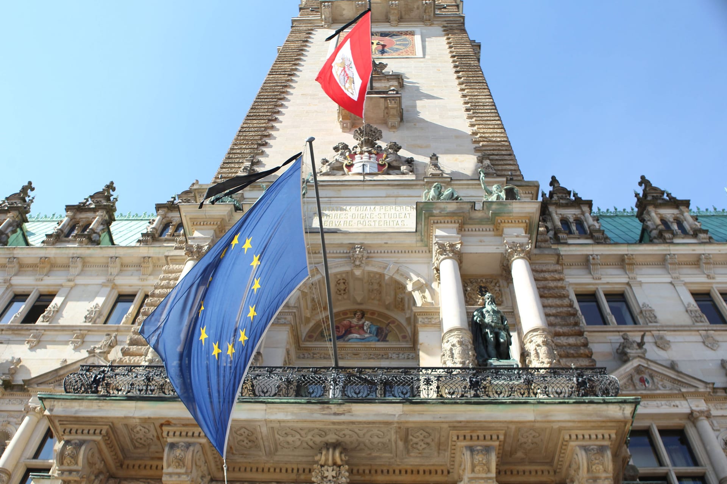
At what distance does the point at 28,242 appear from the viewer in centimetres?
2720

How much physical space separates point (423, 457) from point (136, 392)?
5465 mm

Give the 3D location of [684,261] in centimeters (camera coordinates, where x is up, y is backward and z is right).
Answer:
(-59, -2161, 987)

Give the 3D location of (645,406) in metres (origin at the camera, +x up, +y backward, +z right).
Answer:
(-3.94, -16.80, 6.74)

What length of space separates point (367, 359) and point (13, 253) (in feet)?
41.7

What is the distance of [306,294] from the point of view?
19.0m

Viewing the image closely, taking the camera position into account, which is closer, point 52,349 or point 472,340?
point 472,340

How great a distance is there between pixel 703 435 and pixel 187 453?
1155 cm

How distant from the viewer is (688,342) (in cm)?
1884

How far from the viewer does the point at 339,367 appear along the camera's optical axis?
1326 centimetres

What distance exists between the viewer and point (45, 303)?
21562mm

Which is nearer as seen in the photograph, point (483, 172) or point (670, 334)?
point (670, 334)

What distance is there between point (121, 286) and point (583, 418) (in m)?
15.0

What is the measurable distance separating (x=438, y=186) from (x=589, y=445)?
9861mm

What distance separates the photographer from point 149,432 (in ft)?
42.1

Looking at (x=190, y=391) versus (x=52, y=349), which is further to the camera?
(x=52, y=349)

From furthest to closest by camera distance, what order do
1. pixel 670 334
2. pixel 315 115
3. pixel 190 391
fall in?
1. pixel 315 115
2. pixel 670 334
3. pixel 190 391

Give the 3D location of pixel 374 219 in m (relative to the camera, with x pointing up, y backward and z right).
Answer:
(0.68, -21.17, 0.34)

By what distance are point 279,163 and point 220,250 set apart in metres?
11.8

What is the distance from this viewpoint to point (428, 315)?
1744cm

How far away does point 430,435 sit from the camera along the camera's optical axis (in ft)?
41.4

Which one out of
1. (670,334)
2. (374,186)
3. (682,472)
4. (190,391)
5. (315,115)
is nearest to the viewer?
(190,391)

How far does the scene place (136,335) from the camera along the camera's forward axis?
17688 mm
